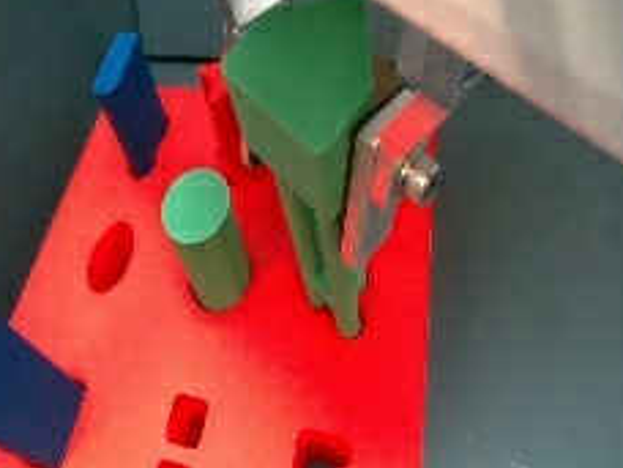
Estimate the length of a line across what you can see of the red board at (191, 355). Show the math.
Actual span ≈ 22.5 cm
Endpoints: (26, 291), (420, 444)
Span in the image = √((420 - 26)² + (444 - 291)²) = 423 px
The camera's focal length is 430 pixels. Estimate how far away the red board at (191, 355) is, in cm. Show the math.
Distance from the camera = focal length × actual span / span in the image = 430 × 22.5 / 423 = 22.9 cm
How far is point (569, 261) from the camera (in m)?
0.27
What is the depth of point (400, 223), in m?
0.24
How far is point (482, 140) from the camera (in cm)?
32.0
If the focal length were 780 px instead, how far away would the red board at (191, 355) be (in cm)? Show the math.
Distance from the camera = focal length × actual span / span in the image = 780 × 22.5 / 423 = 41.5 cm
